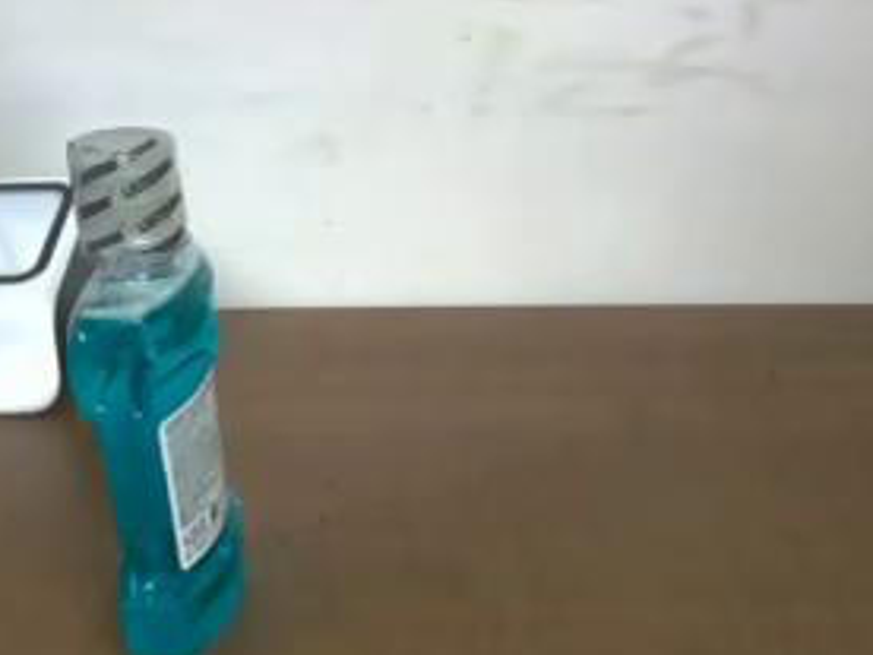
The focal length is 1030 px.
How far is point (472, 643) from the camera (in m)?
0.36
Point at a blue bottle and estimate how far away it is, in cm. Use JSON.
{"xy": [140, 336], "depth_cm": 29.8}
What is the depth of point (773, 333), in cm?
57.4
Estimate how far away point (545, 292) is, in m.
0.63
